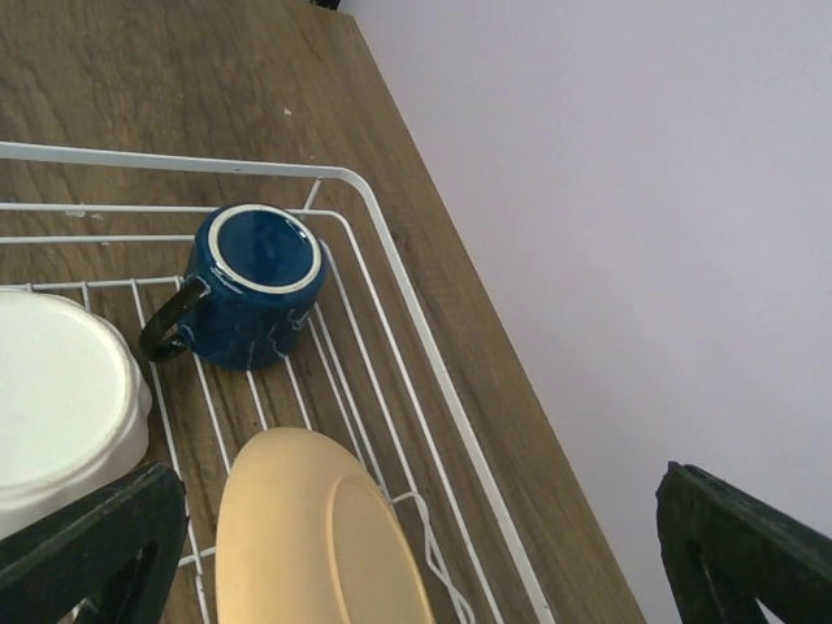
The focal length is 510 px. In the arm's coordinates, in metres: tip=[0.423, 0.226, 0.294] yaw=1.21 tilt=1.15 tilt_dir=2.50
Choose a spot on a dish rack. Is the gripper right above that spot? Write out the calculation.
Dish rack: pixel (356, 425)
Going straight down, the gripper lands at: (236, 578)
Gap right in the picture ≈ 0.110 m
Gap up in the picture ≈ 0.138 m
Picture right, in the arm's axes = (cos(yaw), sin(yaw)) = (cos(1.21), sin(1.21)) = (0.353, 0.936)
Picture up, in the arm's axes = (-sin(yaw), cos(yaw)) = (-0.936, 0.353)
Move = gap right × picture right + gap up × picture up = 0.110 × (0.353, 0.936) + 0.138 × (-0.936, 0.353) = (-0.090, 0.152) m
Goal = tip + move = (0.423, 0.226) + (-0.090, 0.152) = (0.333, 0.378) m
Distance to move = √((-0.090)² + 0.152²) = 0.177 m
Lined up (within 0.02 m)? 0.177 ≥ 0.02, so no
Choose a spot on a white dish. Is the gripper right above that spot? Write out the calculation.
White dish: pixel (76, 399)
Going straight down, the gripper lands at: (236, 578)
Gap right in the picture ≈ -0.076 m
Gap up in the picture ≈ 0.086 m
Picture right, in the arm's axes = (cos(yaw), sin(yaw)) = (cos(1.21), sin(1.21)) = (0.353, 0.936)
Picture up, in the arm's axes = (-sin(yaw), cos(yaw)) = (-0.936, 0.353)
Move = gap right × picture right + gap up × picture up = -0.076 × (0.353, 0.936) + 0.086 × (-0.936, 0.353) = (-0.107, -0.041) m
Goal = tip + move = (0.423, 0.226) + (-0.107, -0.041) = (0.316, 0.185) m
Distance to move = √((-0.107)² + (-0.041)²) = 0.115 m
Lined up (within 0.02 m)? 0.115 ≥ 0.02, so no
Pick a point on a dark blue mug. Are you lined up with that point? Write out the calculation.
Dark blue mug: pixel (255, 273)
Going straight down, the gripper lands at: (236, 578)
Gap right in the picture ≈ -0.012 m (measured in the arm's xy plane; from this camera angle, the point appears right of the landing spot)
Gap up in the picture ≈ 0.170 m
Picture right, in the arm's axes = (cos(yaw), sin(yaw)) = (cos(1.21), sin(1.21)) = (0.353, 0.936)
Picture up, in the arm's axes = (-sin(yaw), cos(yaw)) = (-0.936, 0.353)
Move = gap right × picture right + gap up × picture up = -0.012 × (0.353, 0.936) + 0.170 × (-0.936, 0.353) = (-0.163, 0.049) m
Goal = tip + move = (0.423, 0.226) + (-0.163, 0.049) = (0.260, 0.275) m
Distance to move = √((-0.163)² + 0.049²) = 0.170 m
Lined up (within 0.02 m)? 0.170 ≥ 0.02, so no
